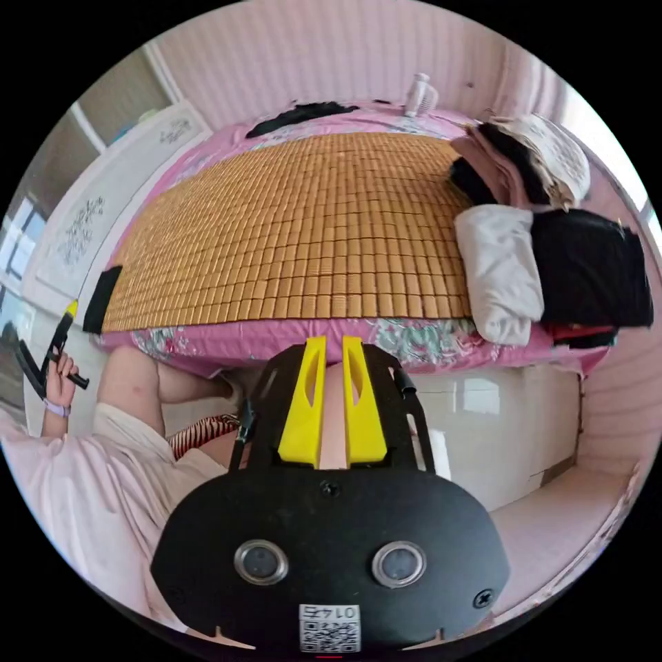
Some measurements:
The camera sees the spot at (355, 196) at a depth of 44.2 cm.
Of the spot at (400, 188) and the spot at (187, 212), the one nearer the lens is the spot at (400, 188).
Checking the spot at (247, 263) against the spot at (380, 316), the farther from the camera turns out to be the spot at (247, 263).
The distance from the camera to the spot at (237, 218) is 48.6 cm.
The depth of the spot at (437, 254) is 35.8 cm.
